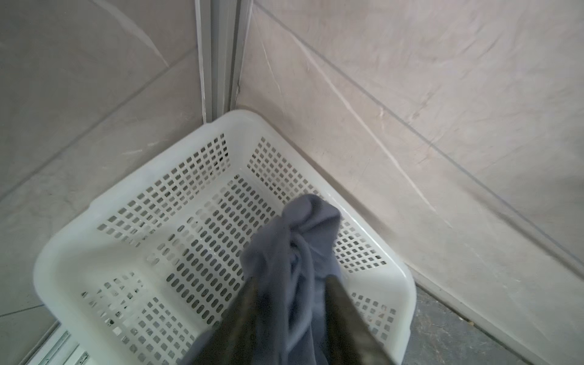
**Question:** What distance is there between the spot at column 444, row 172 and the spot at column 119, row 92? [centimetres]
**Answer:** Approx. 32.2 centimetres.

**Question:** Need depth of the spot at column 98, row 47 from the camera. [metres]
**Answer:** Approx. 0.134 metres.

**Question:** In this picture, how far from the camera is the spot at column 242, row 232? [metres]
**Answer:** Approx. 0.332 metres.

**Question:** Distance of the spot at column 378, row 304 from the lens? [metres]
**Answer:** Approx. 0.295 metres.

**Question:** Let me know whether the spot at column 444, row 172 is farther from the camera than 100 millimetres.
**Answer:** Yep.

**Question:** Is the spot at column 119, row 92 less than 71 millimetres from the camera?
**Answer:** Nope.

